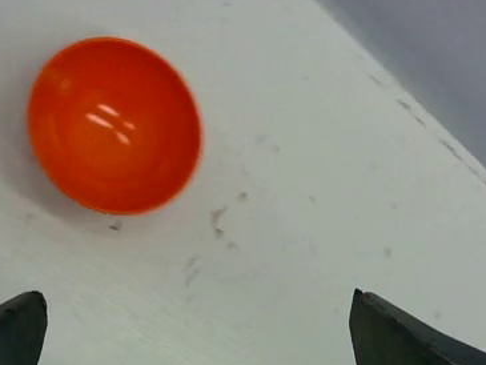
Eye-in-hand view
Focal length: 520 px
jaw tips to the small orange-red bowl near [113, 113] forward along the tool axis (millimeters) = 218
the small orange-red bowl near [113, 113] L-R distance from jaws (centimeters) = 6 left
